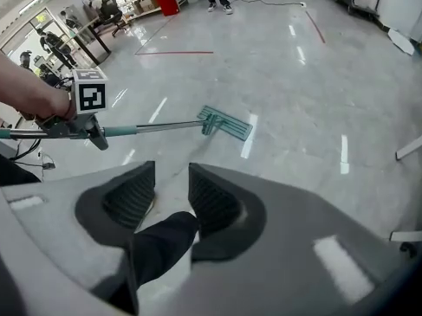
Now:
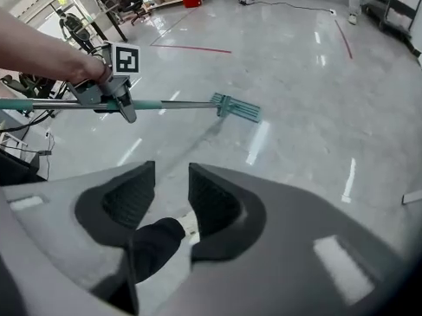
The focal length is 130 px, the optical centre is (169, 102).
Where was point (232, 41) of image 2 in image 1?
[212, 43]
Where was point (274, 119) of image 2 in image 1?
[261, 105]
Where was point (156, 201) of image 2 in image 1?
[162, 199]
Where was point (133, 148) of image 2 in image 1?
[131, 154]
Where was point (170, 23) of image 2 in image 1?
[150, 32]
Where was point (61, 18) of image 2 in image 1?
[42, 36]
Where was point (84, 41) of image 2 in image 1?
[66, 57]
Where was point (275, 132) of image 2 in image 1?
[264, 117]
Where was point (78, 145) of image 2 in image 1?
[73, 160]
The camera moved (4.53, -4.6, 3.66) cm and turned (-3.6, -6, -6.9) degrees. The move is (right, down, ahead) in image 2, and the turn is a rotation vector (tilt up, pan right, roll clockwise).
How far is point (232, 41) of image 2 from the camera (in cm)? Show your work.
In image 1: (212, 43)
Lens distortion: too large to triangulate
Depth ≈ 114.5 cm
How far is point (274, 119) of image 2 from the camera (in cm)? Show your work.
In image 1: (261, 105)
Lens distortion: too large to triangulate
Depth ≈ 62.3 cm
